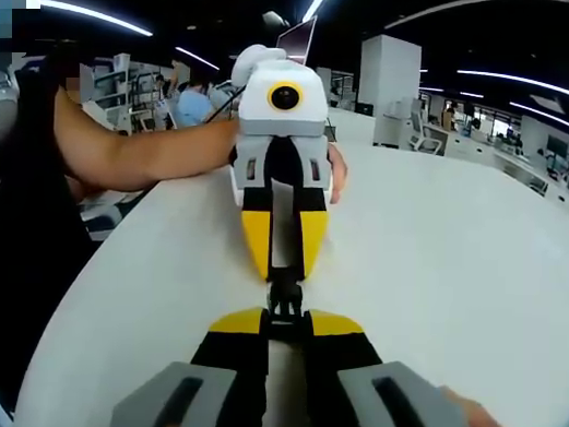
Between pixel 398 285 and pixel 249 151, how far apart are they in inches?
6.29

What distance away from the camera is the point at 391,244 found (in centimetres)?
20.7

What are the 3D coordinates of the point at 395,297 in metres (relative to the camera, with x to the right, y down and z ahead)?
(0.083, 0.063, 0.149)

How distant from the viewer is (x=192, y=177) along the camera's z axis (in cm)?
33.3

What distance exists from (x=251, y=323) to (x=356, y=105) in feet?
18.05

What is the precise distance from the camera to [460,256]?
0.18 meters

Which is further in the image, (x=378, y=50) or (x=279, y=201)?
(x=378, y=50)

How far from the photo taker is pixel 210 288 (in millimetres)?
150

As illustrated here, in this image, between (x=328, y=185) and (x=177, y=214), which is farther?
(x=177, y=214)

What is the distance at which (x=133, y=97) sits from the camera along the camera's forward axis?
3934 millimetres

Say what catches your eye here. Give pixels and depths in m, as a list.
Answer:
- buckle (284, 297): 0.140 m
- forearm (145, 153): 0.287 m

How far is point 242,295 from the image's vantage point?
5.85 inches

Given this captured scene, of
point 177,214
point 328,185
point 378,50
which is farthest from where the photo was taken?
point 378,50

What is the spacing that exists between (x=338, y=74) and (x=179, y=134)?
6063mm

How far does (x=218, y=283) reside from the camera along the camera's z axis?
15.6cm

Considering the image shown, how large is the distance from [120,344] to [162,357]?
3.0cm

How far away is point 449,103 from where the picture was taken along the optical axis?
3848mm

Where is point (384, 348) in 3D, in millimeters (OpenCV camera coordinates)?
(62, 84, 114)
